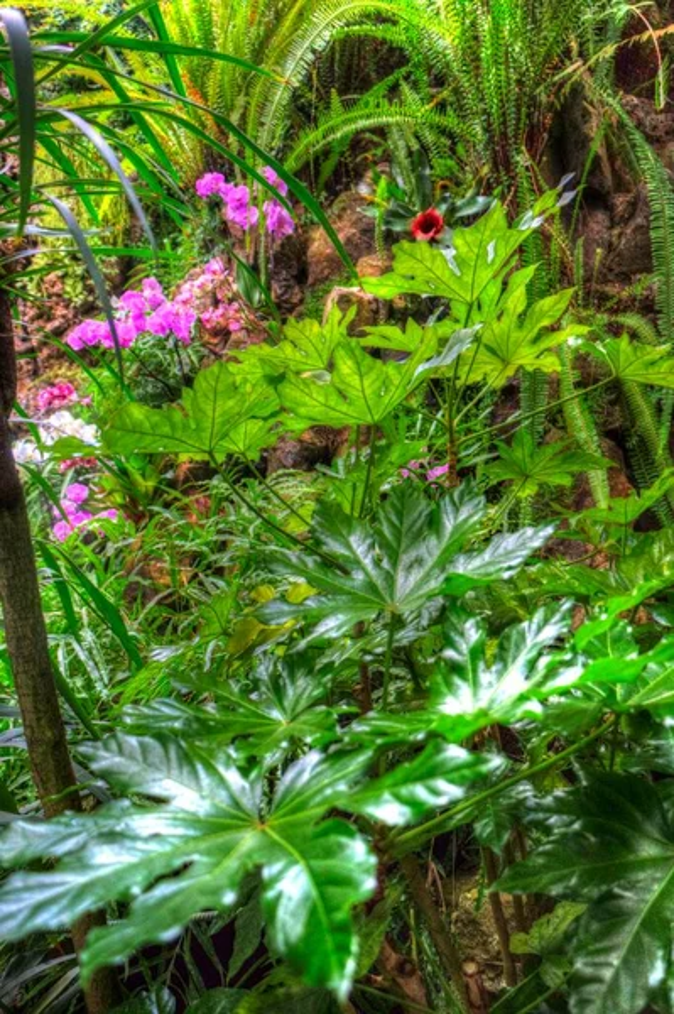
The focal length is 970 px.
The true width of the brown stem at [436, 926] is 1.8 cm.
